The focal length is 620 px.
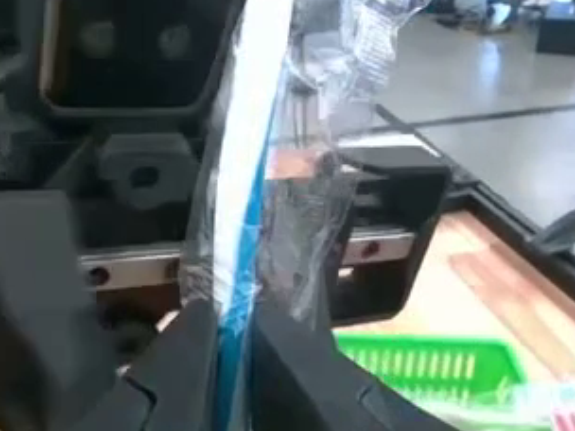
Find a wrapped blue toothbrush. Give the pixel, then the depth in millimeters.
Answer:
[241, 201], 102 millimeters

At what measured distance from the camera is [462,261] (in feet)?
1.813

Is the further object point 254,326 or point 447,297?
point 447,297

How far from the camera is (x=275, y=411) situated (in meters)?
0.085

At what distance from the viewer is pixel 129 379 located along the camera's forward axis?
2.81 inches

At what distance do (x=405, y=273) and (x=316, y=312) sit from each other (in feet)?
0.233

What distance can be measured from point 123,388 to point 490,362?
35.0 cm

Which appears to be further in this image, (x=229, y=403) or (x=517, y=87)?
(x=517, y=87)

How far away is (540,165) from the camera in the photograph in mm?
2688

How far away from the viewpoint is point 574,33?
388.5 centimetres

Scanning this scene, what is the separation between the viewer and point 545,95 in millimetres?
3378

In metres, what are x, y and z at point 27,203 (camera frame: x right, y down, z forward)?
(-0.054, -0.003, 0.120)

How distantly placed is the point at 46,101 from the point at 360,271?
112mm

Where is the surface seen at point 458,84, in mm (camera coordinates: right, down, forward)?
(906, -713, 3540)

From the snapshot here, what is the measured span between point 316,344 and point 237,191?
0.029 metres

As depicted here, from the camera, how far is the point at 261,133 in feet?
0.344

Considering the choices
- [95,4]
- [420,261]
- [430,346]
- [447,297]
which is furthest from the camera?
[447,297]

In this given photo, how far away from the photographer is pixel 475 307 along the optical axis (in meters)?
0.501
